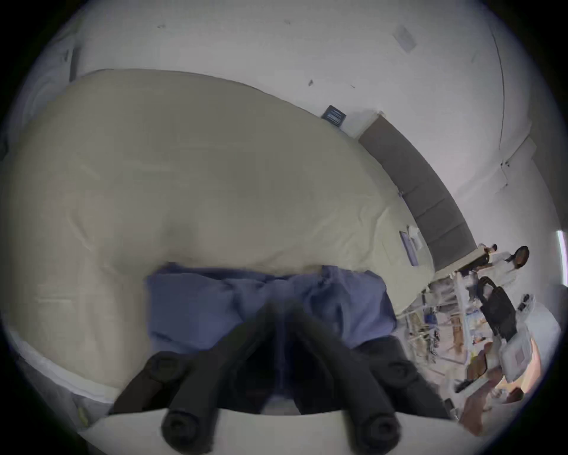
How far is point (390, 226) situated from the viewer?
58.4 cm

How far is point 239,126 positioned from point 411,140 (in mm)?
1855

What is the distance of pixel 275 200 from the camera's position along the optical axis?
0.320 metres

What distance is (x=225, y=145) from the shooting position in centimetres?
32.4

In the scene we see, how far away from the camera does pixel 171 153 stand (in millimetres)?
241

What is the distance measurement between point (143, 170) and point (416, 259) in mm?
949

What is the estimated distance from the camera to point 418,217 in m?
0.760

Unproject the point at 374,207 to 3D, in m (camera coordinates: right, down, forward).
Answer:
(0.346, -0.080, 0.582)

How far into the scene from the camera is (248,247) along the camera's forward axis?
0.792 feet

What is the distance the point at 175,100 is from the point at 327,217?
54.1 cm

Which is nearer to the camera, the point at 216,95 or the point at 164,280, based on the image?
the point at 164,280

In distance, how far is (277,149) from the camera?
16.64 inches

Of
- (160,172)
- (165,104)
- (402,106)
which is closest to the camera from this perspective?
(160,172)

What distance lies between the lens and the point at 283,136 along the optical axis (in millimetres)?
491

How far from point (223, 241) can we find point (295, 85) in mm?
1085

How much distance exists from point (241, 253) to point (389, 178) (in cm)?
105.6

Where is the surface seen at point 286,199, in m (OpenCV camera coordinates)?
(0.004, -0.058, 0.338)

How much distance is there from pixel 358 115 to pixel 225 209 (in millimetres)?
1354

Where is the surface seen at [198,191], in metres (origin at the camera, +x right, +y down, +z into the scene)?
(-0.136, -0.057, 0.239)

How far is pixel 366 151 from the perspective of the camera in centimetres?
106.0

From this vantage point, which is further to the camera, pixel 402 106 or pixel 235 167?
pixel 402 106

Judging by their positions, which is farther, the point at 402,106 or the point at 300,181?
the point at 402,106

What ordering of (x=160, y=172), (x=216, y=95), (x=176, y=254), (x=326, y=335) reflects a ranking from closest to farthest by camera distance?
1. (x=326, y=335)
2. (x=176, y=254)
3. (x=160, y=172)
4. (x=216, y=95)
